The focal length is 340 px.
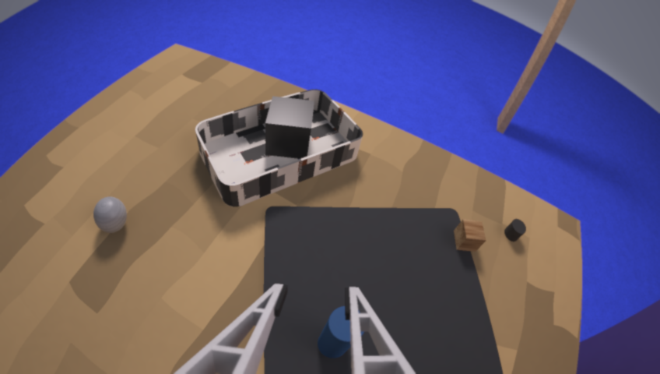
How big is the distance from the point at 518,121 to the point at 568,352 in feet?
6.106

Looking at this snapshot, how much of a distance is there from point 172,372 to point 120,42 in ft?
7.581

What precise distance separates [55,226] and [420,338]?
0.435 meters

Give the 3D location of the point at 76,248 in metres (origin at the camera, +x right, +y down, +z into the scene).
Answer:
(-0.287, 0.070, 0.299)

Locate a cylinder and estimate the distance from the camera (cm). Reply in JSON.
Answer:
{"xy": [335, 335], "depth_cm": 22.5}

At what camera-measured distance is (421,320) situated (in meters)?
0.313

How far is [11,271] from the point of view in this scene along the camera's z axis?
0.259 metres

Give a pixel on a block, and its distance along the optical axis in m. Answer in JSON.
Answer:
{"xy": [289, 127], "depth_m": 0.386}

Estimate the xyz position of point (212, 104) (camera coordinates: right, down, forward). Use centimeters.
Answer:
(-17.9, -12.5, 47.7)

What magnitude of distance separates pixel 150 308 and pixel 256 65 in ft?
5.524

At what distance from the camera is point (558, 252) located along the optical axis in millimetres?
395

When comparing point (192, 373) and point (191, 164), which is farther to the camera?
point (191, 164)

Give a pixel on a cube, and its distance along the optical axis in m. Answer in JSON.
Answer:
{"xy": [469, 235], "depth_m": 0.356}

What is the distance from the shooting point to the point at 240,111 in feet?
1.375

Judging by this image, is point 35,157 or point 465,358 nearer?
point 465,358

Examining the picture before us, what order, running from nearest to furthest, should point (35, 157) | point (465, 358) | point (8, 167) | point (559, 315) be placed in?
point (465, 358) → point (559, 315) → point (35, 157) → point (8, 167)

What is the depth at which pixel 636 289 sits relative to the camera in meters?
1.149

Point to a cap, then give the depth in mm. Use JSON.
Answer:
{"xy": [515, 230], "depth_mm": 382}

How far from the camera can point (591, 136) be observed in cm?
194.9

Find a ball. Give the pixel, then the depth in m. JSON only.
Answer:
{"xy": [110, 214], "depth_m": 0.298}

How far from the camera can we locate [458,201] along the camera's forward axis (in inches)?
16.77

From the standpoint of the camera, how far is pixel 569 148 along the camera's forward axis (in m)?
1.770

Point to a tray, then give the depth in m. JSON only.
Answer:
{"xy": [247, 149], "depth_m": 0.425}
